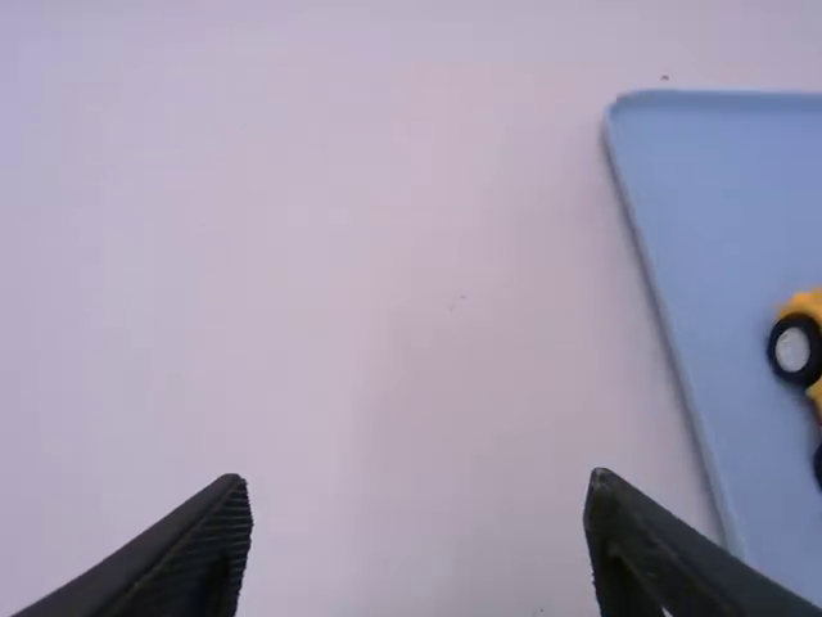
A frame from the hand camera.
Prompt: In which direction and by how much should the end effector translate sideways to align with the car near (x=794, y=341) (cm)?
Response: The sideways correction needed to align the end effector with the car near (x=794, y=341) is 15.3 centimeters right.

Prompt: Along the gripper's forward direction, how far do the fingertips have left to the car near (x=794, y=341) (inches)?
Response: In the gripper's forward direction, the gap from the tips to the car near (x=794, y=341) measures 4.2 inches.

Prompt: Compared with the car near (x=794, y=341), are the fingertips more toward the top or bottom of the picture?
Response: The fingertips are closer to the bottom edge than the car near (x=794, y=341).

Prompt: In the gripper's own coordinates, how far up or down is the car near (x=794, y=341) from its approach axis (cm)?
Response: The gripper's vertical error to the car near (x=794, y=341), expressed in its own frame, is 2.5 centimeters down.

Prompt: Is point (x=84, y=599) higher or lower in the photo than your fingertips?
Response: In the photo, point (x=84, y=599) appears lower than the fingertips.

